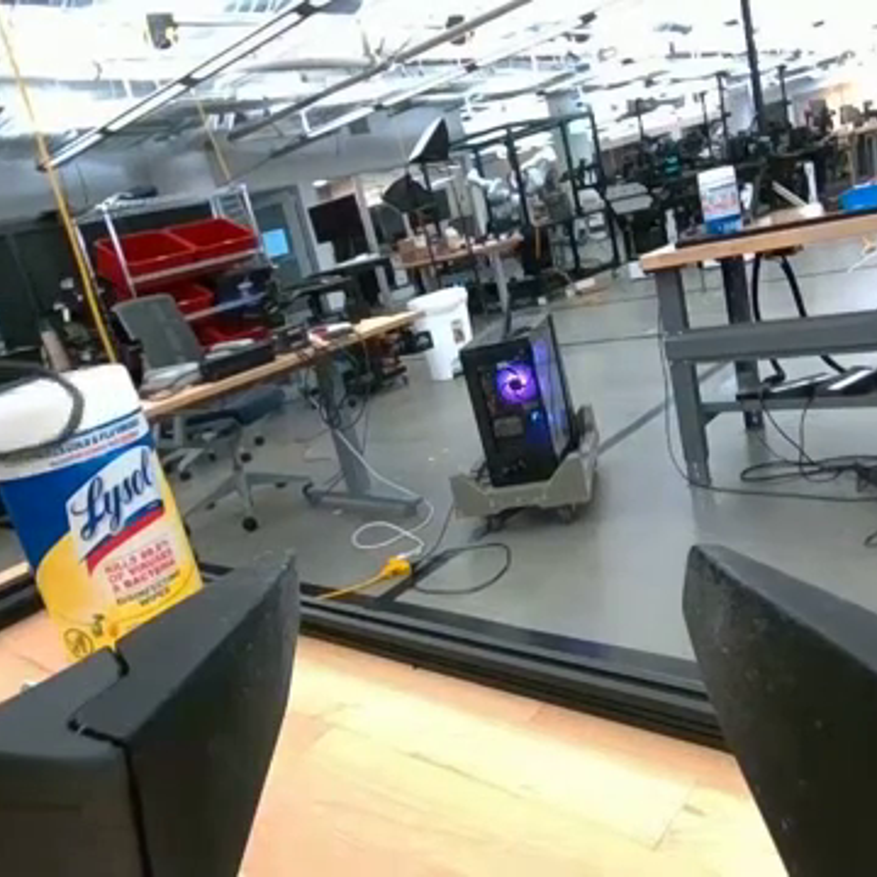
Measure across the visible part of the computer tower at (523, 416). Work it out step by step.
Real span ≈ 47.9 cm
Opposite edges: (506, 339), (539, 482)
Span in pixels = √((539 − 506)² + (482 − 339)²) = 147 px
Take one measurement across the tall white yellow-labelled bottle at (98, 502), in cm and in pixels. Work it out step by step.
Real span ≈ 9.8 cm
Opposite edges: (18, 533), (163, 477)
Span in pixels = √((163 − 18)² + (533 − 477)²) = 155 px
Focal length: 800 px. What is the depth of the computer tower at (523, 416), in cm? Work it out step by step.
Distance = focal length × real span / span in pixels = 800 × 47.9 / 147 = 260.7 cm
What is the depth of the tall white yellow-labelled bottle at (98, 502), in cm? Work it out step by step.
Distance = focal length × real span / span in pixels = 800 × 9.8 / 155 = 50.6 cm
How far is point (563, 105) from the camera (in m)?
4.913
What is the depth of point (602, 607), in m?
2.052
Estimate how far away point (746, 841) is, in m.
0.296
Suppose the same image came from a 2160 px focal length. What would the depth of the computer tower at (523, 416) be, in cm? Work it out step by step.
Distance = focal length × real span / span in pixels = 2160 × 47.9 / 147 = 703.8 cm
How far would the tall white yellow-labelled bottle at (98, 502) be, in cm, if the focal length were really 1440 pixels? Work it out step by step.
Distance = focal length × real span / span in pixels = 1440 × 9.8 / 155 = 91.0 cm
